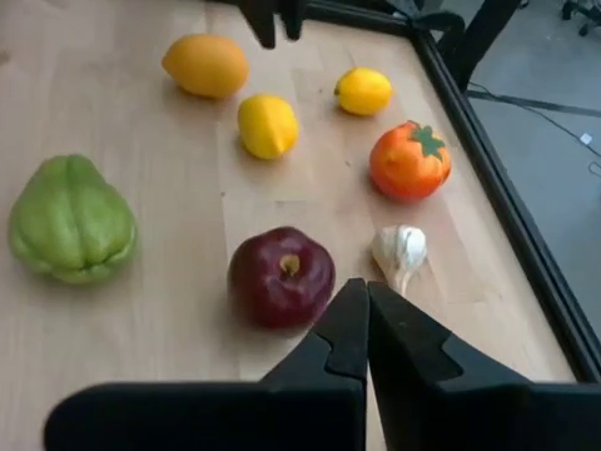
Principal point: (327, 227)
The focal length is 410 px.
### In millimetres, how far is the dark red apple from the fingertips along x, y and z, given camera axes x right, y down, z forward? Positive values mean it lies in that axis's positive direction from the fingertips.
(-41, 5, 142)

